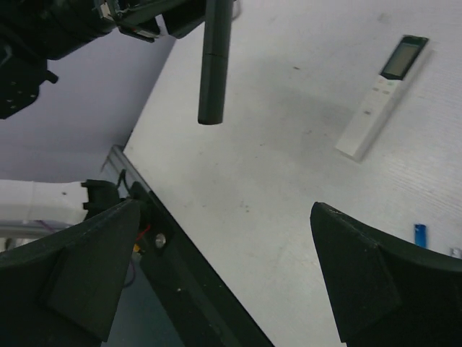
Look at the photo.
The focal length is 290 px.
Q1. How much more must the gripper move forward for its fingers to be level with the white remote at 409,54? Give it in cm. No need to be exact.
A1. 22

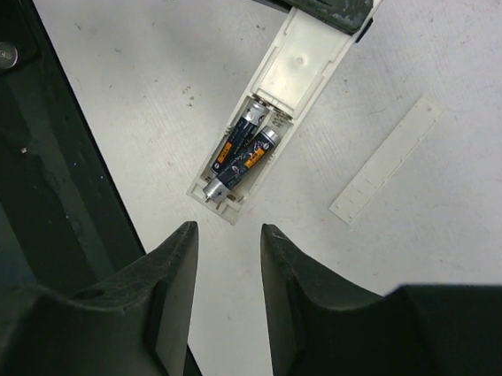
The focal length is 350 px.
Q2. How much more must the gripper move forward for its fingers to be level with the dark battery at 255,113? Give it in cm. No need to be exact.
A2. 4

